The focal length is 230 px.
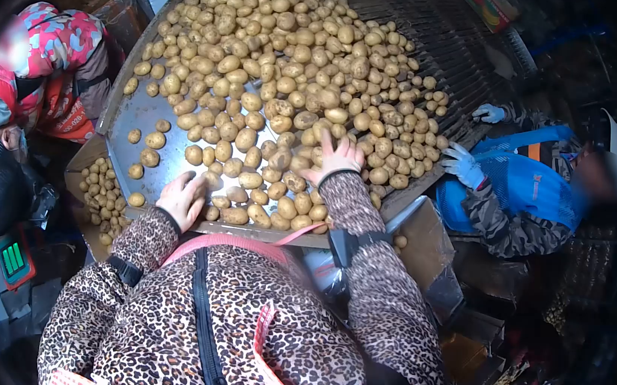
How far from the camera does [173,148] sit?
19.53 inches

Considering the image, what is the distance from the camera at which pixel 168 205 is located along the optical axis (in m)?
0.375

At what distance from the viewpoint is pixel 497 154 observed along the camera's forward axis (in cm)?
53.0

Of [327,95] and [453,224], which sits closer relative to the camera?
[327,95]

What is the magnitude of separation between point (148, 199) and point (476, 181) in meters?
0.859

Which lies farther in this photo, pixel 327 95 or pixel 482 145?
pixel 482 145

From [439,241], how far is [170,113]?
2.723 feet

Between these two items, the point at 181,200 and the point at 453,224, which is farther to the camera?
the point at 453,224

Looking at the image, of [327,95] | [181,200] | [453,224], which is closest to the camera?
[181,200]

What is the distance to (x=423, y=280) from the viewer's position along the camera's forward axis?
2.103 ft

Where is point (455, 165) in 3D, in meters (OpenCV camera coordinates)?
(0.395, -0.074, 0.528)

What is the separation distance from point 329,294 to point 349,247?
0.654 ft

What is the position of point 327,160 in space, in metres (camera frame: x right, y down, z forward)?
(0.040, -0.067, 0.481)

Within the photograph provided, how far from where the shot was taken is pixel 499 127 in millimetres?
639

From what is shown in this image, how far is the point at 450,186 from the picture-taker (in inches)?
27.83

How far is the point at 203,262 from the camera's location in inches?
10.54

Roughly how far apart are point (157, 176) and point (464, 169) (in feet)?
2.573

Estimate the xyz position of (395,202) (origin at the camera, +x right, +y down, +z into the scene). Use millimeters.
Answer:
(219, 26, 551)

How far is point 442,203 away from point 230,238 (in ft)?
2.382

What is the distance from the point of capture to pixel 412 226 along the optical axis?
0.764m

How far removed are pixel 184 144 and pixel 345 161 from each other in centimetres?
38.8

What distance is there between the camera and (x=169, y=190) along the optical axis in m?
0.393

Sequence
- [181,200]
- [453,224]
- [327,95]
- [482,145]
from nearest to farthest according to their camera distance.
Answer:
[181,200] → [327,95] → [482,145] → [453,224]
